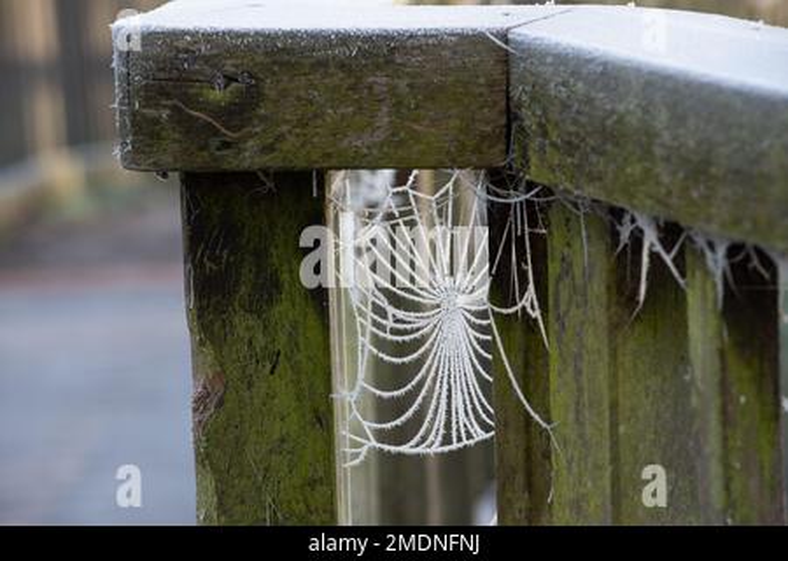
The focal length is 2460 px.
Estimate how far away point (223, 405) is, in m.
1.171
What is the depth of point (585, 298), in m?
1.081
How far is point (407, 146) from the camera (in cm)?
111.1
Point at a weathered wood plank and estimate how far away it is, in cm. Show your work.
Pixel: (256, 353)
Opposite edges: (242, 174), (274, 521)
Apparent size = sqrt((274 - 242)^2 + (521 - 174)^2) = 348 px
Actual size: about 16.5 cm
Distance = focal length * actual size / apparent size = 2460 * 16.5 / 348 = 116.6 cm
